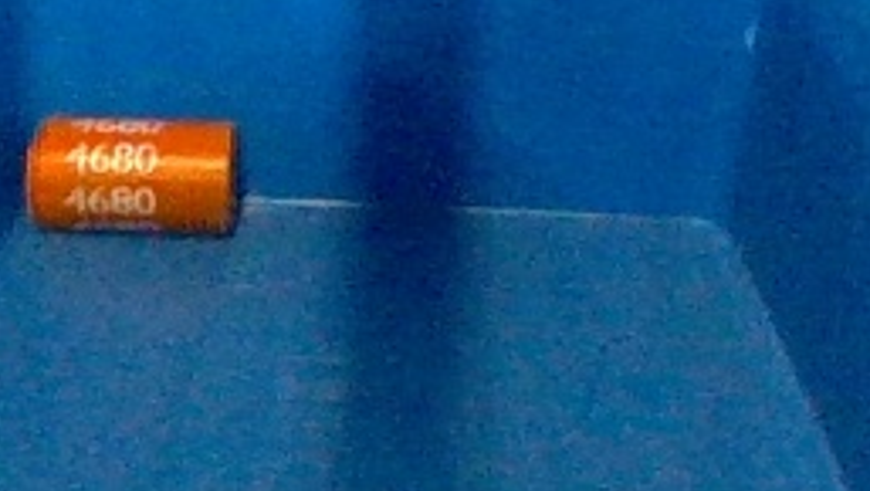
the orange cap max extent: 82 mm
